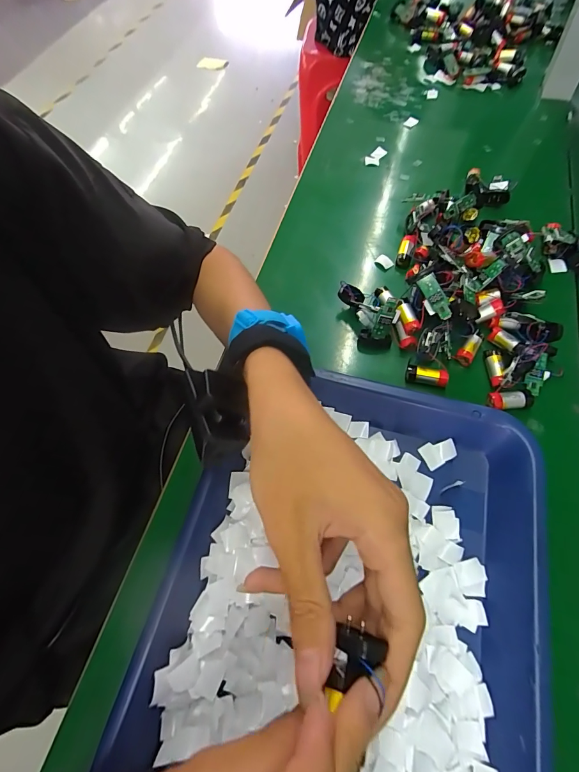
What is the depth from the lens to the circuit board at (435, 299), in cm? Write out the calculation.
Edge pixels: (423, 276), (447, 320)
Actual size parallel to the image plane ≈ 4.7 cm
Apparent size = √((447 - 423)² + (320 - 276)²) = 50 px
Focal length ≈ 370 px
Distance = focal length × actual size / apparent size = 370 × 4.7 / 50 = 34.8 cm
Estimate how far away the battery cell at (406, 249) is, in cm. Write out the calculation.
Edge pixels: (411, 234), (400, 268)
Actual size parallel to the image plane ≈ 4.0 cm
Apparent size = √((411 - 400)² + (268 - 234)²) = 36 px
Distance = focal length × actual size / apparent size = 370 × 4.0 / 36 = 41.1 cm
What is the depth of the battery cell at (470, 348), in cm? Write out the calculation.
Edge pixels: (481, 335), (462, 366)
Actual size parallel to the image plane ≈ 3.5 cm
Apparent size = √((481 - 462)² + (366 - 335)²) = 36 px
Distance = focal length × actual size / apparent size = 370 × 3.5 / 36 = 36.0 cm
